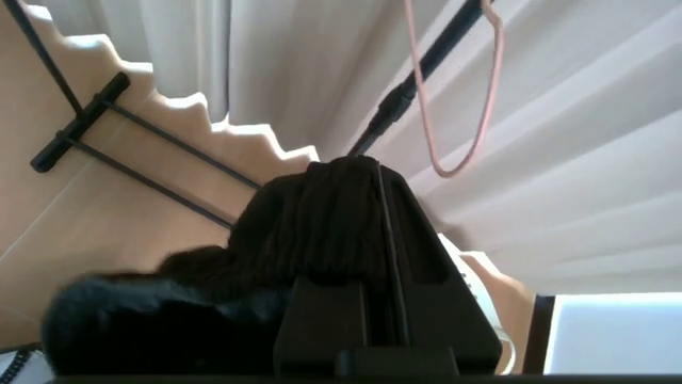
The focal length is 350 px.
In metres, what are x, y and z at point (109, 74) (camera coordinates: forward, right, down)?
(1.186, -0.784, -0.401)

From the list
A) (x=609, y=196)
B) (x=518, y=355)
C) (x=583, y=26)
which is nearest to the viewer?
(x=583, y=26)

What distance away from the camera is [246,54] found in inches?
34.87

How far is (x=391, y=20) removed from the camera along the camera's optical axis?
26.36 inches

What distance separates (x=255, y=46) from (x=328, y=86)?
0.687 ft

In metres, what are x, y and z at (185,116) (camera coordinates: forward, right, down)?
(1.218, -0.532, -0.260)

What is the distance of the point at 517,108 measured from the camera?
684 millimetres

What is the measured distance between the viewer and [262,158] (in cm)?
125.7

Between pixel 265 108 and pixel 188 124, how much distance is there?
11.98 inches

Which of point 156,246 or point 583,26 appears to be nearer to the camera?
point 583,26

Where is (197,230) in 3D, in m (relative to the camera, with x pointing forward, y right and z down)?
(1.117, -0.450, 0.128)

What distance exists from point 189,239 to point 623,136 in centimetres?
113.1

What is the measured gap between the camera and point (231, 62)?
909 millimetres

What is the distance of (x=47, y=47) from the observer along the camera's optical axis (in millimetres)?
1154

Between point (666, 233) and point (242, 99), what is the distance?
45.74 inches

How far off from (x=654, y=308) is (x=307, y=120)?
47.21 inches

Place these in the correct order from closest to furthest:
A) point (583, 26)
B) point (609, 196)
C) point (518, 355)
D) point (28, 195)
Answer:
point (583, 26) → point (609, 196) → point (28, 195) → point (518, 355)

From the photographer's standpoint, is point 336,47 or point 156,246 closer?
point 336,47

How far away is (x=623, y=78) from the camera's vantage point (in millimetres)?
554

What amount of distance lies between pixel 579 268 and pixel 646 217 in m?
0.387

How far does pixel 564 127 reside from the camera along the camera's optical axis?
68.1 centimetres

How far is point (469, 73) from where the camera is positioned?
2.339ft

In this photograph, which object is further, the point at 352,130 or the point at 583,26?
the point at 352,130
